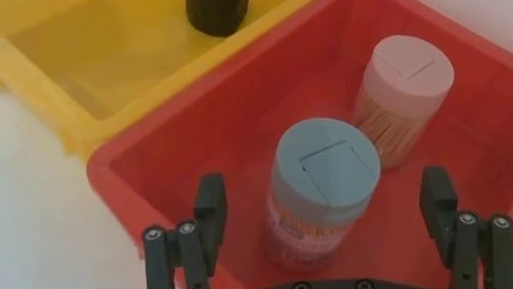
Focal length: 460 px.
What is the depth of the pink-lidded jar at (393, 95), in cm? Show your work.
True size: about 4.6 cm
Edges: (364, 76), (429, 119)
Size in the image = sqrt((429 - 364)^2 + (119 - 76)^2) = 78 px
Depth = focal length * true size / size in the image = 460 * 4.6 / 78 = 27.1 cm
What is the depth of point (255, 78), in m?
0.284
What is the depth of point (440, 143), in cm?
33.6
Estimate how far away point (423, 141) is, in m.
0.335
